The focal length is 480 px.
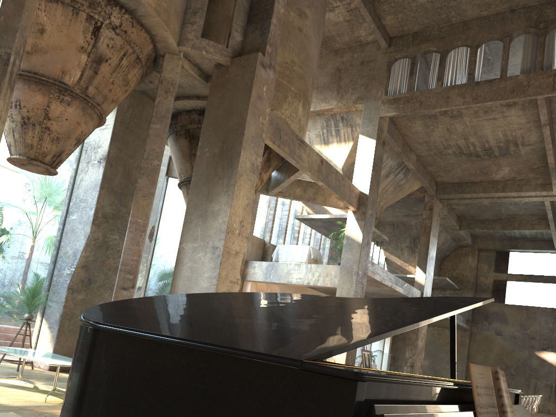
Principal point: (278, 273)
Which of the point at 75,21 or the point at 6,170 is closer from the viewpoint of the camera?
the point at 75,21

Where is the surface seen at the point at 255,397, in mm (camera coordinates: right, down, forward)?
(-43, 234, 900)

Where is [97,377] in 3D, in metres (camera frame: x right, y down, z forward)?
(-0.46, 0.27, 1.22)

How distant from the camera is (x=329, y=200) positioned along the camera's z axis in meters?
14.6

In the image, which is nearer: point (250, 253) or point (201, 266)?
point (201, 266)

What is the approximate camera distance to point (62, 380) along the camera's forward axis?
348 inches

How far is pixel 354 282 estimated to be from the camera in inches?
563

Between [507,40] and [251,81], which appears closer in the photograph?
[251,81]

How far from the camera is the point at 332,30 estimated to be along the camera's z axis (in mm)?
15543

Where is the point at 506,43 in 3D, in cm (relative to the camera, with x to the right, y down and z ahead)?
(639, -642, 1332)

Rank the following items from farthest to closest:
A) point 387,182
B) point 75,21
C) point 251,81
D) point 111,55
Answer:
point 387,182 > point 251,81 > point 111,55 > point 75,21

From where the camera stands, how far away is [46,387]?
706 cm

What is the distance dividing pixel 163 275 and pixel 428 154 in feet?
134

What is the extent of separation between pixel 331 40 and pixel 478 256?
1765cm

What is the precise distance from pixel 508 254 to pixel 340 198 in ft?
60.0

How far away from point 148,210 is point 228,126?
6.97ft

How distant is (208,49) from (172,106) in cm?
124

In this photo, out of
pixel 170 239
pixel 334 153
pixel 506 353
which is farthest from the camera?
pixel 170 239

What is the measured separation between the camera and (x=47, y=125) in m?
8.01

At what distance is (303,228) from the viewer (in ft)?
202

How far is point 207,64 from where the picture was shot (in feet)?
30.8

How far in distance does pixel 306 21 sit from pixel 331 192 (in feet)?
14.3

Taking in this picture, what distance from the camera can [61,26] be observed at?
24.7 ft
